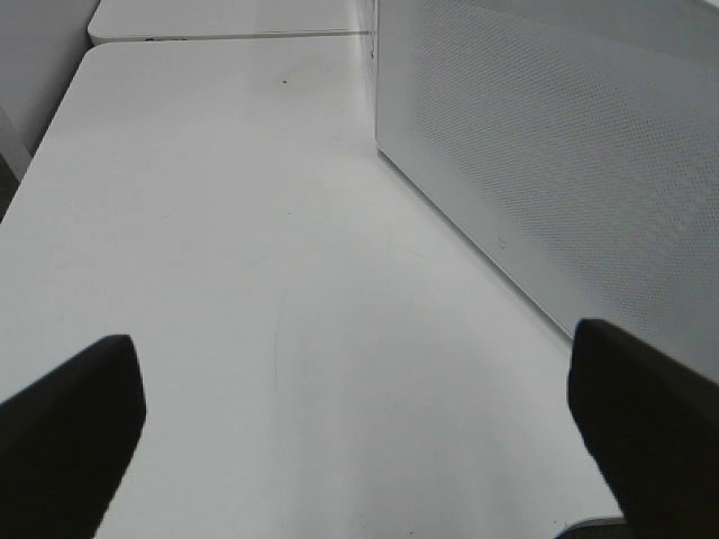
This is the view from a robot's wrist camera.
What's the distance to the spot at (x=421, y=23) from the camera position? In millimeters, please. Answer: The spot at (x=421, y=23) sits about 409 mm away.
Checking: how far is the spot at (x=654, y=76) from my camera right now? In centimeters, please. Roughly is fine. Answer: It's roughly 27 cm from the lens.
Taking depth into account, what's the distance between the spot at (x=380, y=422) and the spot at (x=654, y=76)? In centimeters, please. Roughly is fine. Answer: Close to 26 cm.
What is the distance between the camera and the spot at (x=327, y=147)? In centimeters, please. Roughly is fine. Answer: 57 cm from the camera.
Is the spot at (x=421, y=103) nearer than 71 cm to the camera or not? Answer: Yep.
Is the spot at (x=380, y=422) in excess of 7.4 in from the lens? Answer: Yep.
